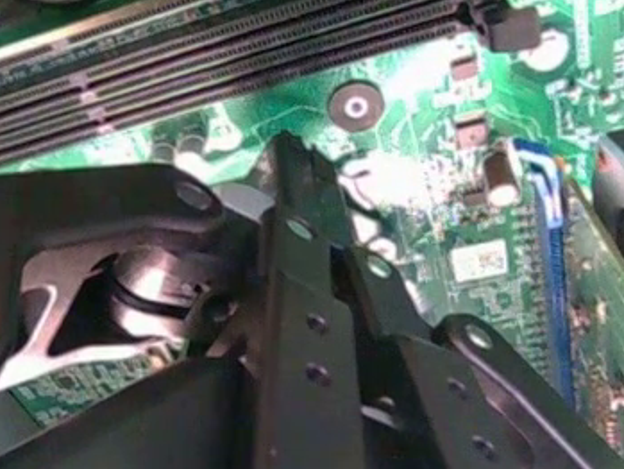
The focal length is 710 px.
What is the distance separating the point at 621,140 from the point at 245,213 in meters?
0.07

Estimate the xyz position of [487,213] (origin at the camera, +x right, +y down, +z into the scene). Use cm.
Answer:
(4.1, -0.5, 17.6)

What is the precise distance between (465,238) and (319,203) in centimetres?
5.4

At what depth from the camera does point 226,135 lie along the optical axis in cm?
16.1

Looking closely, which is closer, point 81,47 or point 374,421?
point 374,421

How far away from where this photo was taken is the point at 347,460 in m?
0.08

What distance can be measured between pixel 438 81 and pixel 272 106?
3.6 cm

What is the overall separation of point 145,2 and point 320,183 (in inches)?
2.25

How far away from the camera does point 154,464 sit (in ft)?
0.24

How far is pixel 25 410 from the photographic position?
0.722 ft

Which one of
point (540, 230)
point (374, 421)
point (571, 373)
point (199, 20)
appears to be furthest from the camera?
point (571, 373)

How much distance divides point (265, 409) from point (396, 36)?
0.09m

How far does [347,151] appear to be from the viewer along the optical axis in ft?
0.54

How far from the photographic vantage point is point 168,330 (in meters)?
0.12

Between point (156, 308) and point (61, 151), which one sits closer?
point (156, 308)

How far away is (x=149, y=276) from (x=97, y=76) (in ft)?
0.17

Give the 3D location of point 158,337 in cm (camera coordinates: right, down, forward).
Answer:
(-2.7, 1.8, 11.9)

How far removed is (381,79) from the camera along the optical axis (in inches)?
6.09

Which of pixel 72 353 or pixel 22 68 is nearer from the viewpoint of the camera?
pixel 72 353

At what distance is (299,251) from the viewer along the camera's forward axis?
0.12 meters

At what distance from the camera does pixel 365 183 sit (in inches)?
6.68

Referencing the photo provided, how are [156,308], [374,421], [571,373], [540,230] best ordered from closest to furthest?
[374,421] < [156,308] < [540,230] < [571,373]

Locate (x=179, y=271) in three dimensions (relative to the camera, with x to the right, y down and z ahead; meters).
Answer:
(-0.022, 0.006, 0.118)
